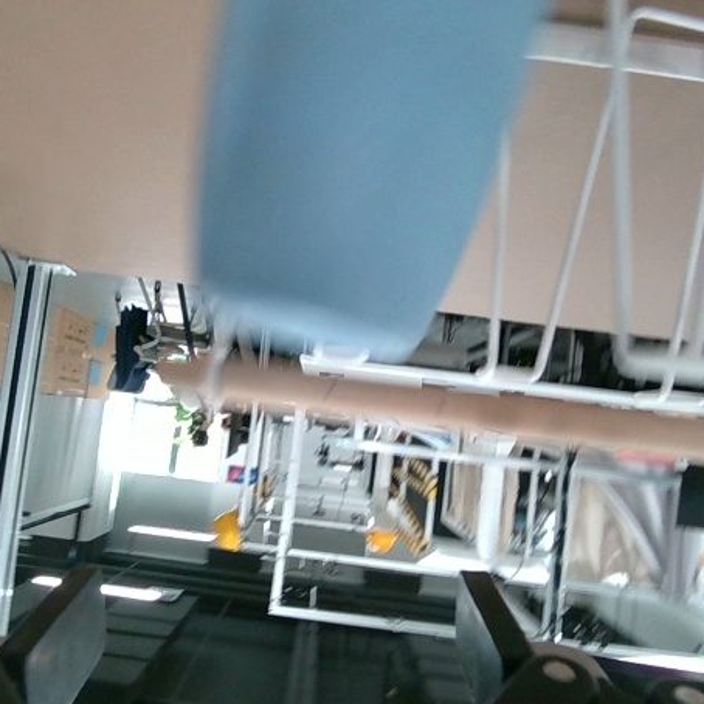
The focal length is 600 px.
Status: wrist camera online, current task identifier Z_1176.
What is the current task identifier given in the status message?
The current task identifier is Z_1176.
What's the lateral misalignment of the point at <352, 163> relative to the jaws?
1.8cm to the right.
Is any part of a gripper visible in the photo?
Yes, dark gripper jaws are visible in the photo.
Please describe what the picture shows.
The picture shows an upside-down view of an indoor workspace, with a blurry blue object and white wire racking close to the camera, white frames and yellow items in the background, and dark gripper jaws at the bottom edge.
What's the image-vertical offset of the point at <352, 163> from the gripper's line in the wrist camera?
11.1cm up.
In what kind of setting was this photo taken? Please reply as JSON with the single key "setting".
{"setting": "indoor workspace"}
